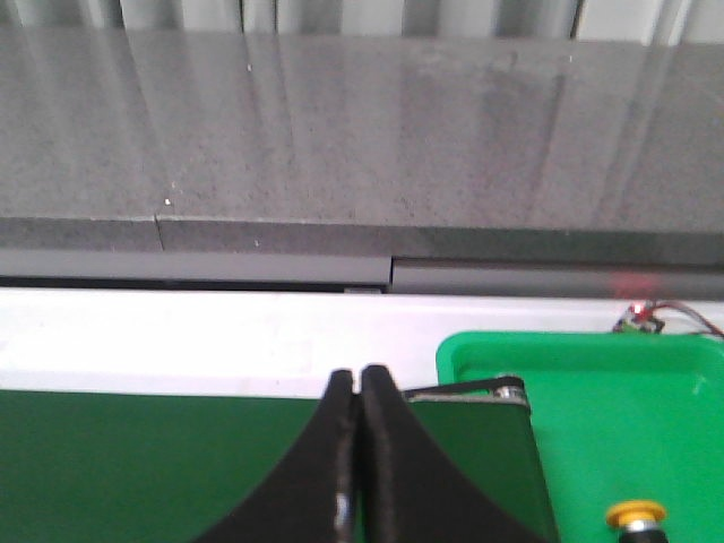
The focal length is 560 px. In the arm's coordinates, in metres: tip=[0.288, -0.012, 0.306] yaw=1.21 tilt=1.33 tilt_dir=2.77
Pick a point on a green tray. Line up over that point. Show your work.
Green tray: pixel (600, 420)
Where the gripper would land: below the picture
Offset right in the picture ≈ 0.189 m
Offset up in the picture ≈ 0.224 m
Picture right, in the arm's axes = (cos(yaw), sin(yaw)) = (cos(1.21), sin(1.21)) = (0.353, 0.936)
Picture up, in the arm's axes = (-sin(yaw), cos(yaw)) = (-0.936, 0.353)
Move = offset right × picture right + offset up × picture up = 0.189 × (0.353, 0.936) + 0.224 × (-0.936, 0.353) = (-0.143, 0.256) m
Target = tip + move = (0.288, -0.012) + (-0.143, 0.256) = (0.145, 0.244) m
Distance to move = √((-0.143)² + 0.256²) = 0.293 m
Lined up to begin with (within 0.02 m)? 0.293 ≥ 0.02, so no
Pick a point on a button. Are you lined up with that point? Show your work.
Button: pixel (634, 517)
Where the gripper would land: below the picture
Offset right in the picture ≈ 0.170 m
Offset up in the picture ≈ 0.126 m
Picture right, in the arm's axes = (cos(yaw), sin(yaw)) = (cos(1.21), sin(1.21)) = (0.353, 0.936)
Picture up, in the arm's axes = (-sin(yaw), cos(yaw)) = (-0.936, 0.353)
Move = offset right × picture right + offset up × picture up = 0.170 × (0.353, 0.936) + 0.126 × (-0.936, 0.353) = (-0.058, 0.204) m
Target = tip + move = (0.288, -0.012) + (-0.058, 0.204) = (0.230, 0.192) m
Distance to move = √((-0.058)² + 0.204²) = 0.212 m
Lined up (within 0.02 m)? 0.212 ≥ 0.02, so no
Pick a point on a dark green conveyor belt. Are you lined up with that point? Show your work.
Dark green conveyor belt: pixel (148, 464)
Where the gripper would land: below the picture
Offset right in the picture ≈ -0.136 m
Offset up in the picture ≈ 0.137 m
Picture right, in the arm's axes = (cos(yaw), sin(yaw)) = (cos(1.21), sin(1.21)) = (0.353, 0.936)
Picture up, in the arm's axes = (-sin(yaw), cos(yaw)) = (-0.936, 0.353)
Move = offset right × picture right + offset up × picture up = -0.136 × (0.353, 0.936) + 0.137 × (-0.936, 0.353) = (-0.176, -0.079) m
Target = tip + move = (0.288, -0.012) + (-0.176, -0.079) = (0.112, -0.091) m
Distance to move = √((-0.176)² + (-0.079)²) = 0.193 m
Lined up (within 0.02 m)? 0.193 ≥ 0.02, so no
